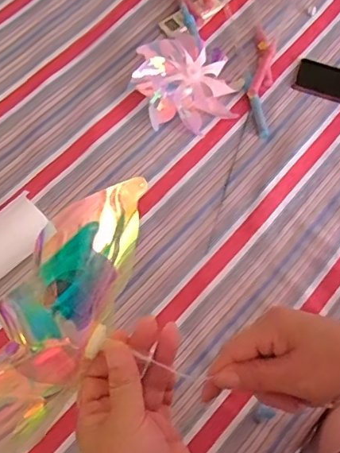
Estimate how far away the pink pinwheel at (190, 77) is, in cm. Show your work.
Edges: (132, 88), (238, 89)
Physical span ≈ 20.0 cm
Span in pixels = √((238 - 132)² + (89 - 88)²) = 106 px
Focal length ≈ 500 px
Depth = focal length · physical span / span in pixels = 500 · 20.0 / 106 = 94.3 cm
